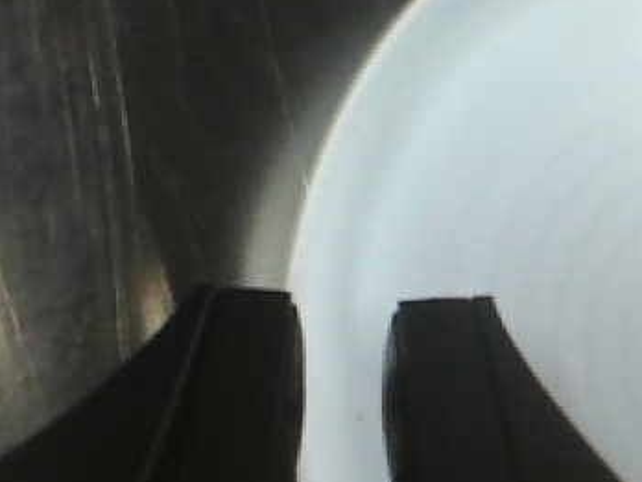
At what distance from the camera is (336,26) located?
0.166m

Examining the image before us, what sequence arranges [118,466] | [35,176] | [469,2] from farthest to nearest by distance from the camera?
1. [469,2]
2. [35,176]
3. [118,466]

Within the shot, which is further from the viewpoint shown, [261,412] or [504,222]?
[504,222]

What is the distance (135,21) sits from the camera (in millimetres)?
157

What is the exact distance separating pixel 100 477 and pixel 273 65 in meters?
0.102

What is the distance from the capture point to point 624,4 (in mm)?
184

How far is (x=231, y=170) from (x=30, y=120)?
3.5cm

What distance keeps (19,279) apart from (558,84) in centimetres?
10.9

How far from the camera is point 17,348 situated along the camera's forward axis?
0.152m

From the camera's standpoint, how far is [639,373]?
0.180m

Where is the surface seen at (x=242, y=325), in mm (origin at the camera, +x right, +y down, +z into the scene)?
(-9, 9, 102)

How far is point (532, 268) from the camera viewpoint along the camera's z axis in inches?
6.92

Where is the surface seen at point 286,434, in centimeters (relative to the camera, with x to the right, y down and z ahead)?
(-0.3, 1.9, 9.1)

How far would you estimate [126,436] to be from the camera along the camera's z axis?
81 mm

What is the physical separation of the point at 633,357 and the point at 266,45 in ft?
0.309

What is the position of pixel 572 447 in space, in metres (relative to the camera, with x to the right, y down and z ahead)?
(0.023, 0.019, 0.084)

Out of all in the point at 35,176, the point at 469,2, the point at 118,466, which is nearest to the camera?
the point at 118,466

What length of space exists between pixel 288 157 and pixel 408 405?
80 mm

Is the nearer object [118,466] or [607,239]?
[118,466]

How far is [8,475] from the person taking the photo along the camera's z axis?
0.075 m

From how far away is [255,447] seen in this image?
85mm

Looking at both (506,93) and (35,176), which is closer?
(35,176)
